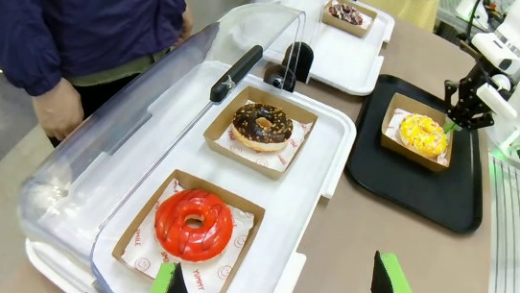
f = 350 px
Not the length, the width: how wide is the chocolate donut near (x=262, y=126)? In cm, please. About 8.9 centimeters
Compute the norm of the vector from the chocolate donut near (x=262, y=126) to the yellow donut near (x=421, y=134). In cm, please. About 28.2 centimeters
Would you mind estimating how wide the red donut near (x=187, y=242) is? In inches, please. About 3.6 inches
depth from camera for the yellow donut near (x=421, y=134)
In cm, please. About 55.7 centimeters
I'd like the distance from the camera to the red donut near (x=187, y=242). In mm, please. About 379 millimeters
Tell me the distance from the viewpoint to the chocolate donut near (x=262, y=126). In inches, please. About 20.7 inches
